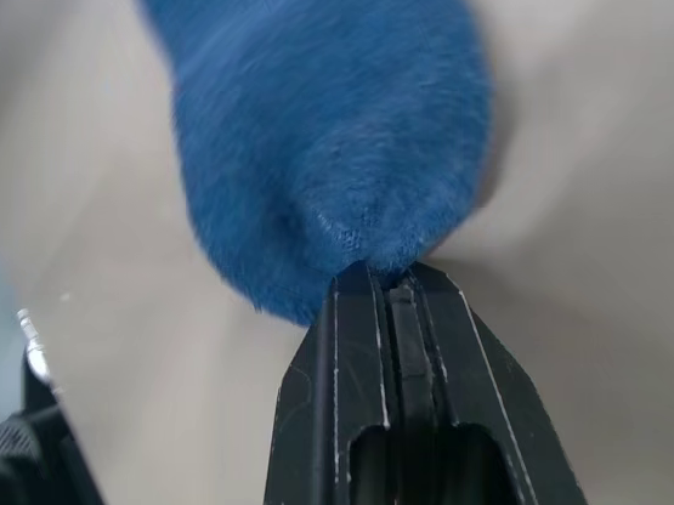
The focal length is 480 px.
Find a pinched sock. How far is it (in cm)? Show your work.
Location: (318, 118)
Edges: (177, 140), (485, 70)
Span in pixels = sqrt((485 - 177)^2 + (140 - 70)^2) = 316 px
Real span: about 7.1 cm
Depth = focal length * real span / span in pixels = 480 * 7.1 / 316 = 10.8 cm
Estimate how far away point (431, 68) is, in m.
0.093
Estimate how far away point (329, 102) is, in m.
0.100
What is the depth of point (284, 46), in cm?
10.8
